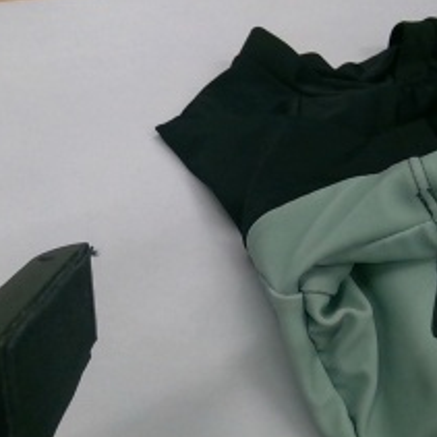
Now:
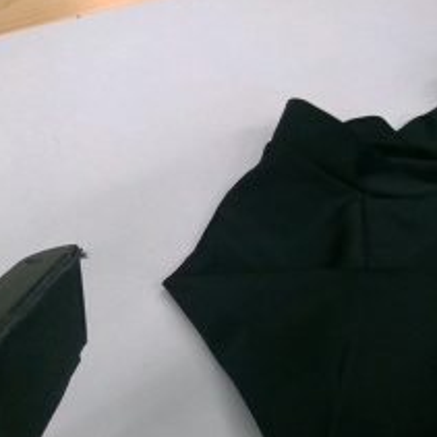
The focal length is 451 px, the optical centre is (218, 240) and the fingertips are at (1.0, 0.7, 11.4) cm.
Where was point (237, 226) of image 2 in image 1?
[211, 106]
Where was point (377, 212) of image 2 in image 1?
[309, 103]
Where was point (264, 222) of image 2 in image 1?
[229, 103]
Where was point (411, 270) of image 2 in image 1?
[324, 122]
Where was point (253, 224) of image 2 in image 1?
[222, 106]
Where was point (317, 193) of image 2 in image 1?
[268, 92]
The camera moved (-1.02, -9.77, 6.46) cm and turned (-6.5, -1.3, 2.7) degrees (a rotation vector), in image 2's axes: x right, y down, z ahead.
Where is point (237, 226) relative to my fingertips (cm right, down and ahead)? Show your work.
Same point in image 1: (211, 106)
Lens distortion: small
Without the rotation = (211, 106) rotated by (6.5, 1.3, -2.7) degrees = (213, 48)
Parallax in y = 48 - 226 = -178 px
Pixels from centre = 48 - 240 = -192 px
Depth = (focal length · move down - pixels from centre · move ahead) / parallax = (451 · (-9.77) - (-192) · 6.46) / (-178) = (-4406.27 - (-1240.32)) / (-178) = -3165.95 / (-178) = 17.8 cm
Right of the camera = (x - centre x) · depth / focal length = (237 - 218) · 17.8 / 451 = 0.7 cm
Down from the camera = (y - centre y) · depth / focal length = (226 - 240) · 17.8 / 451 = -0.6 cm
Offset = (right, down, depth) - fingertips = (0.7, -0.6, 17.8) - (1.0, 0.7, 11.4) = (-0.3, -1.3, 6.4) cm
Between the fingers? no
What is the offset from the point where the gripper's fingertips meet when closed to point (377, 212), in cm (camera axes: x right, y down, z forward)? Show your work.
Same point in image 1: (309, 103)
Lens distortion: small
Without the rotation = (309, 103) rotated by (6.5, 1.3, -2.7) degrees = (316, 39)
Parallax in y = 39 - 212 = -173 px
Pixels from centre = 39 - 240 = -201 px
Depth = (focal length · move down - pixels from centre · move ahead) / parallax = (451 · (-9.77) - (-201) · 6.46) / (-173) = (-4406.27 - (-1298.46)) / (-173) = -3107.81 / (-173) = 18.0 cm
Right of the camera = (x - centre x) · depth / focal length = (377 - 218) · 18.0 / 451 = 6.3 cm
Down from the camera = (y - centre y) · depth / focal length = (212 - 240) · 18.0 / 451 = -1.1 cm
Offset = (right, down, depth) - fingertips = (6.3, -1.1, 18.0) - (1.0, 0.7, 11.4) = (5.3, -1.8, 6.6) cm
Between the fingers? no
